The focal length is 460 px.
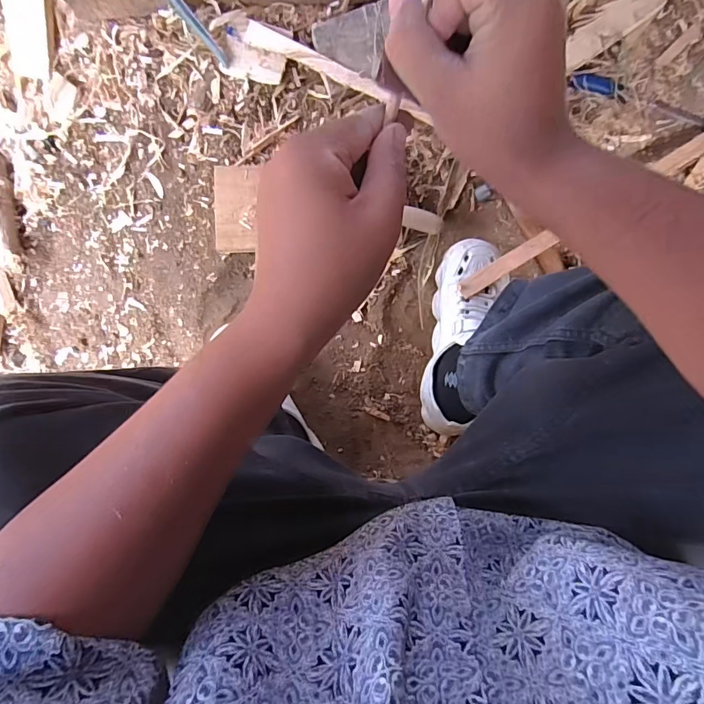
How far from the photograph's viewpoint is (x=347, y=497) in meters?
0.369

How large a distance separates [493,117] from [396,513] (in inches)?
9.80

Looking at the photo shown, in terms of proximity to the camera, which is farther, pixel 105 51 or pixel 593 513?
pixel 105 51

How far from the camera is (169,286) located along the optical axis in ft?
2.359

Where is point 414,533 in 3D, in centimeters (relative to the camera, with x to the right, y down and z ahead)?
(4.0, 11.7, 30.2)

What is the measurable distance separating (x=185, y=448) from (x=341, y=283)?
10.7 centimetres

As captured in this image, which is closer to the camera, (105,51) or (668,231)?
(668,231)

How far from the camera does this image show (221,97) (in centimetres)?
67.3

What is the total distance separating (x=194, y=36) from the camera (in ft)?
2.174

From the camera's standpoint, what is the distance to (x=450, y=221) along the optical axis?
27.73 inches

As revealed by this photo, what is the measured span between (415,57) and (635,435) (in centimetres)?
28.4

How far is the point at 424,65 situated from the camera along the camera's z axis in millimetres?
233

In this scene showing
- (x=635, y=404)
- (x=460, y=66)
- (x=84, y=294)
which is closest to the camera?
(x=460, y=66)

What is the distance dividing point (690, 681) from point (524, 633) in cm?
7.8

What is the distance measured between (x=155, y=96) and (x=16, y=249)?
34.4cm

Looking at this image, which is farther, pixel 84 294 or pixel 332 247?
pixel 84 294

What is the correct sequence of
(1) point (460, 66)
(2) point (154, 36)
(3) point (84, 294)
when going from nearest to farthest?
(1) point (460, 66), (2) point (154, 36), (3) point (84, 294)

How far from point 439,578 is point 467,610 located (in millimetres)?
23

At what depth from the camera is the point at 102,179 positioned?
0.717 metres

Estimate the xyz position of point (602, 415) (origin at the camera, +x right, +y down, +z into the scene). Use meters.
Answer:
(0.181, 0.045, 0.341)

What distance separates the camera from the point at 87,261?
2.438 feet

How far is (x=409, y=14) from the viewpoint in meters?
0.229

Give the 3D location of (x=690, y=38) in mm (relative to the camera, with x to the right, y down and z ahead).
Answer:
(513, -479, 703)
